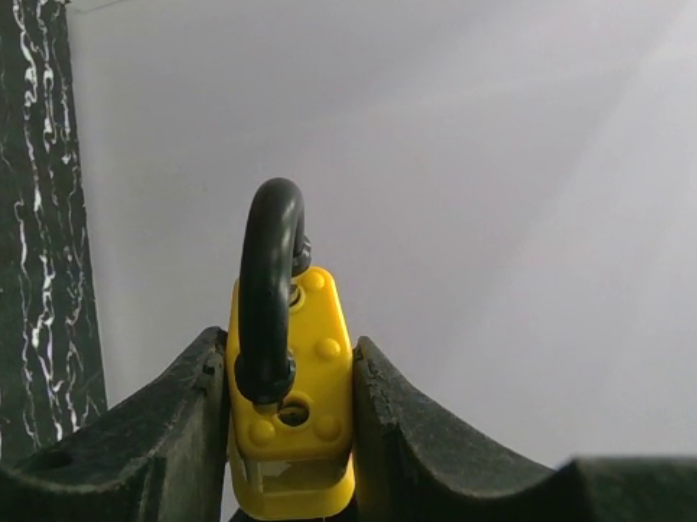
Find the distance between point 417,228 and the camera. Round it.
79 centimetres

Roughly how far is point 417,228 from point 276,43 in the actual scene? Round it.
32 centimetres

What depth does the camera see point 201,492 at? Round it.
4 centimetres

Distance of point 276,43 from the lens? Round it.
85 centimetres

Checking: how far is point 31,410 from point 201,492? Round it.
67 centimetres

If I'm looking through this camera, how far away is point 541,394? Round it.
75 centimetres

I need to know which of point 31,410 and point 58,172 is farther from the camera.
point 58,172

camera to point 364,211 distance pls
Round it.
80 centimetres

